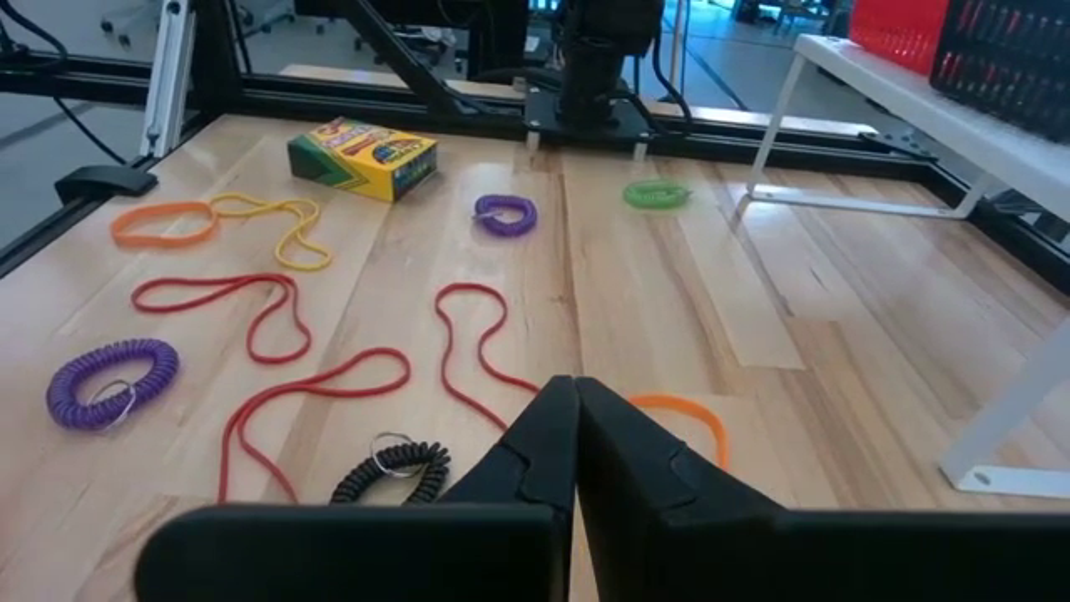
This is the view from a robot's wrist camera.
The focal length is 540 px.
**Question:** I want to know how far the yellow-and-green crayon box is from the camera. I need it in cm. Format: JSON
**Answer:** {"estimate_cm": 41.7}

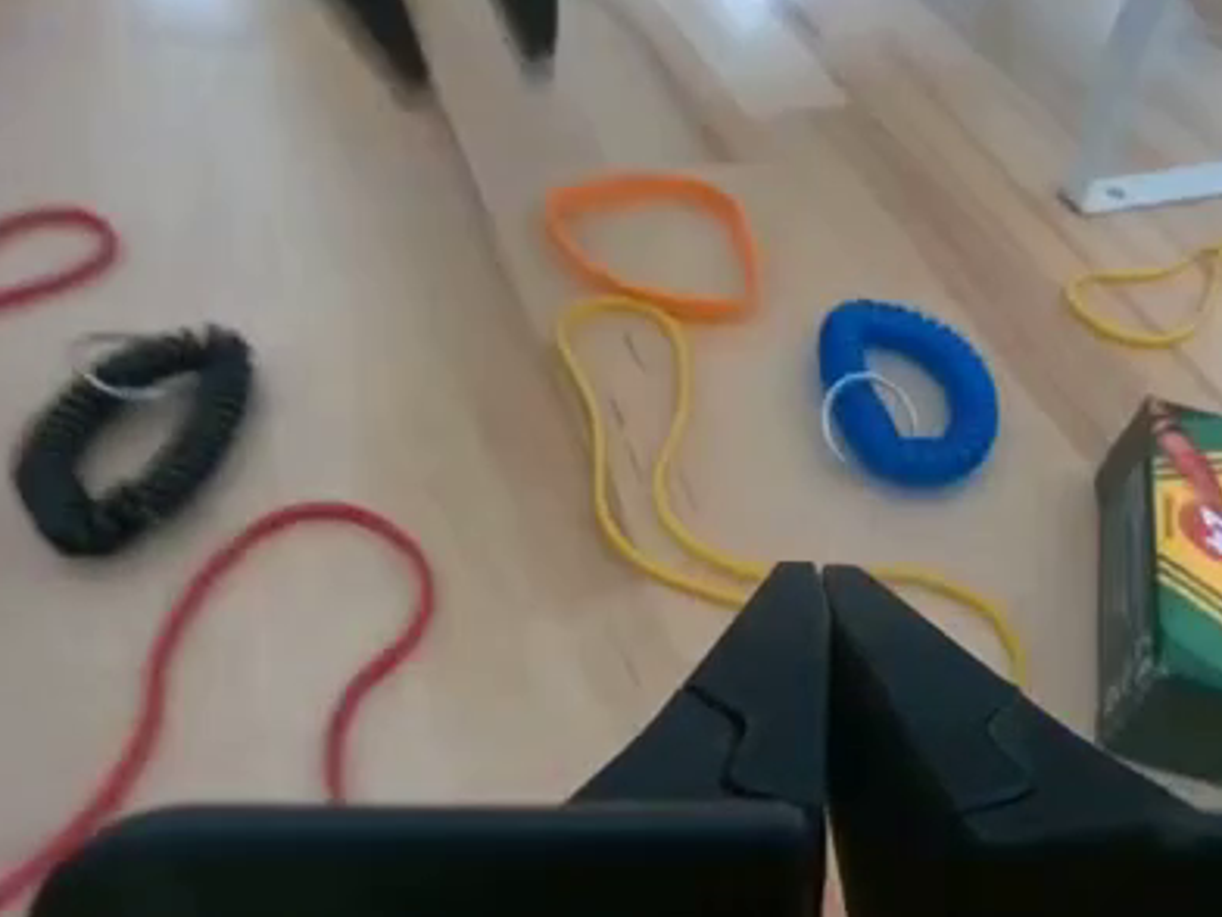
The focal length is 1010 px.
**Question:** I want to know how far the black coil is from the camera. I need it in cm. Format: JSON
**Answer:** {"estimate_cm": 18.7}

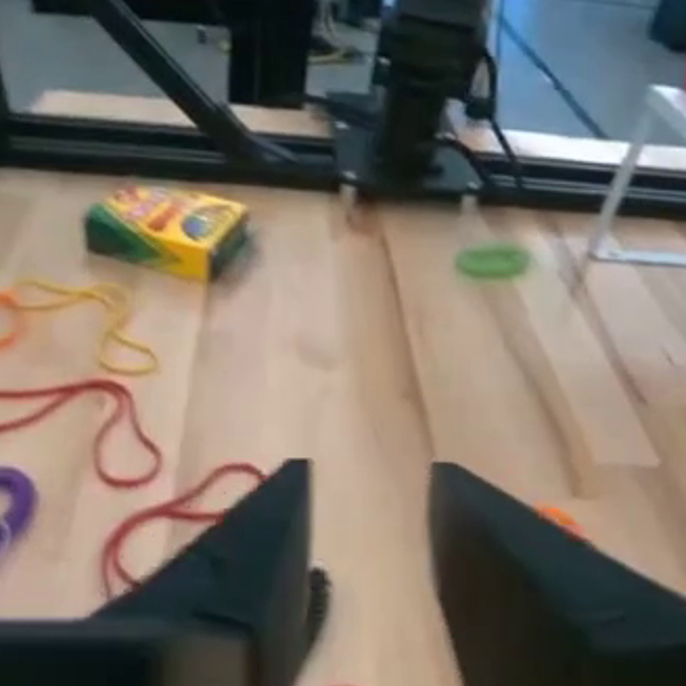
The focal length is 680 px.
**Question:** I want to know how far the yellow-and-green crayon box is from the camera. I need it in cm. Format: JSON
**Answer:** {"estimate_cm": 47.3}

